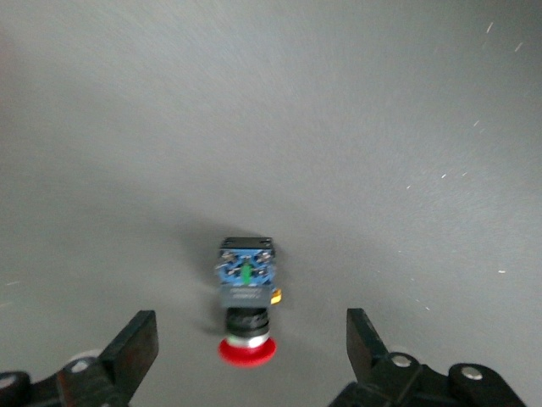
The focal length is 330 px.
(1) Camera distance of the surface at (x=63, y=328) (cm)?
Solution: Approx. 23.9 cm.
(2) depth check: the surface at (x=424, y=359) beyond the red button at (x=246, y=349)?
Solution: Yes.
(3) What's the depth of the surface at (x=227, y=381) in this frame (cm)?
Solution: Approx. 24.8 cm.
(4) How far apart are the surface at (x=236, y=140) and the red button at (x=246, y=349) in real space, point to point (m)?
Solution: Approx. 0.137 m.
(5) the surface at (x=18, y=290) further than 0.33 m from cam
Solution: No.
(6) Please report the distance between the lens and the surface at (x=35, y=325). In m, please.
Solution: Approx. 0.238 m.
